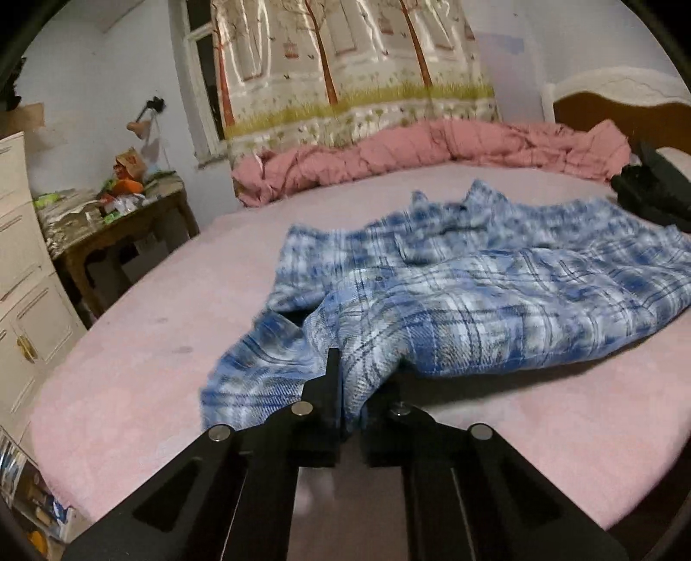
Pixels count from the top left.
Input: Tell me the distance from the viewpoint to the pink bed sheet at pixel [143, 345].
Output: Around 27.5 cm
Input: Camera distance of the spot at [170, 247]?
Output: Around 142.0 cm
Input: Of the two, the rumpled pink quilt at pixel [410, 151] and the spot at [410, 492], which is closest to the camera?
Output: The spot at [410, 492]
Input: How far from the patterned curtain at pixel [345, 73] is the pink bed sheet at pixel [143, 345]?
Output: Around 139.8 cm
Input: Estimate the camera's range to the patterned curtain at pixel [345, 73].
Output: Around 100.5 cm
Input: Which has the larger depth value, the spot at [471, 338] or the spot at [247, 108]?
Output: The spot at [247, 108]
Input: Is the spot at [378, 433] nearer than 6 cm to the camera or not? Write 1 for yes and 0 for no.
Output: 0
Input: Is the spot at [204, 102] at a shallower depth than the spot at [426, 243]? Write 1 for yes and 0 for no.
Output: 0
